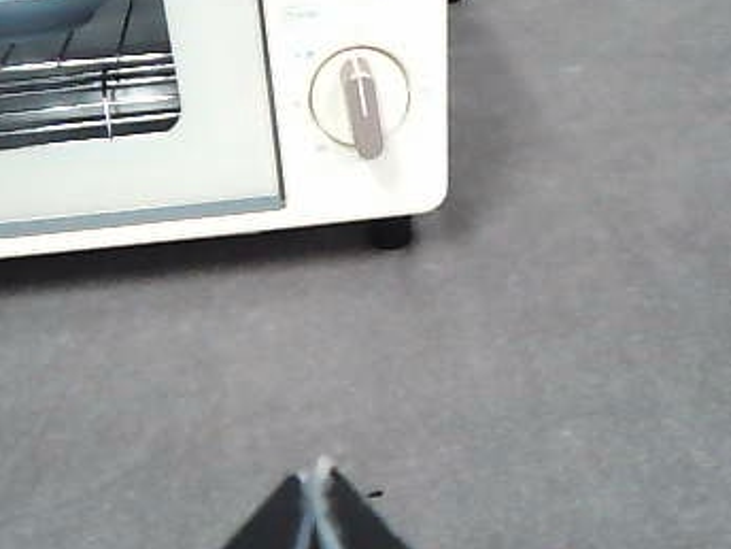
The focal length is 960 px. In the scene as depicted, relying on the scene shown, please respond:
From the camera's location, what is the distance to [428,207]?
1.253 ft

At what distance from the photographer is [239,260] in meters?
0.405

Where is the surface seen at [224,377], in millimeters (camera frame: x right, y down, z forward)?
(-51, 37, 339)

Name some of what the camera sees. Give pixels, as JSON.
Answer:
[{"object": "oven", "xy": [30, 39]}]

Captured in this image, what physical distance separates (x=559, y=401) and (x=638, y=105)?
10.10 inches

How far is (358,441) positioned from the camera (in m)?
0.309

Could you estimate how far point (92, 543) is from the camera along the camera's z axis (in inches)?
10.83

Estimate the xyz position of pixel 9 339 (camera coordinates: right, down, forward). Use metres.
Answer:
(-0.137, 0.025, 0.363)

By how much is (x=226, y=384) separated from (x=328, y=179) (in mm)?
89

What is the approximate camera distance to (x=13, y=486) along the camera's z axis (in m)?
0.296

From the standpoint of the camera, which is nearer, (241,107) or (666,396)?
(666,396)

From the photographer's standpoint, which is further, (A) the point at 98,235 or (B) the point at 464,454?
(A) the point at 98,235

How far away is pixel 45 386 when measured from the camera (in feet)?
1.110

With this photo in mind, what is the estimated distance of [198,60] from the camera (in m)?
0.339

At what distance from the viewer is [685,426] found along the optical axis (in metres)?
0.310

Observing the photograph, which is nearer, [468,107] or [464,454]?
[464,454]

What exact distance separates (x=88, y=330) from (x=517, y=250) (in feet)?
0.586

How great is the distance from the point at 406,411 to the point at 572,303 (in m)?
0.090
